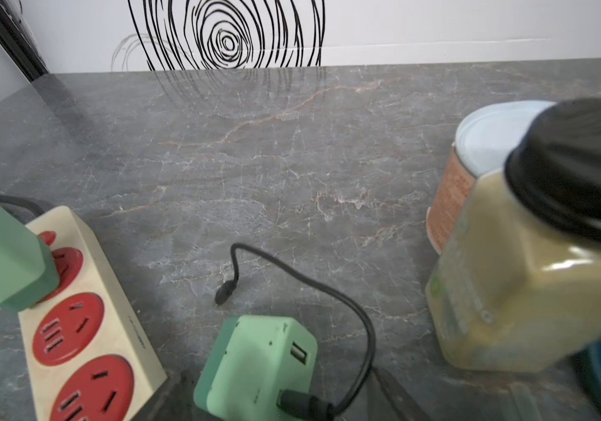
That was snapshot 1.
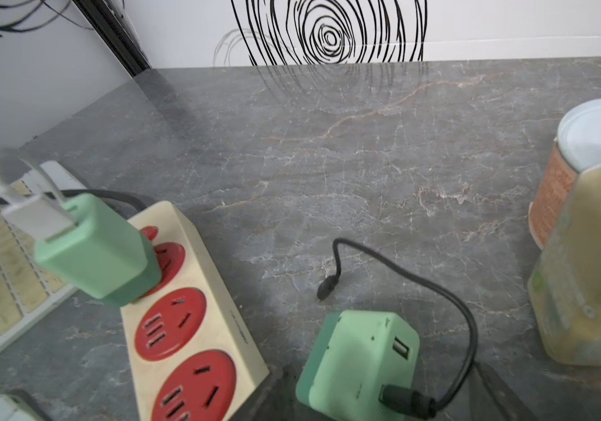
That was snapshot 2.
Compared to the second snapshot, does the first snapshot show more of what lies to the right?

Yes.

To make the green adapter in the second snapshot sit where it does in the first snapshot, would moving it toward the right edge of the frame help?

No.

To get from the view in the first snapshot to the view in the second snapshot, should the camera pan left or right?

Left.

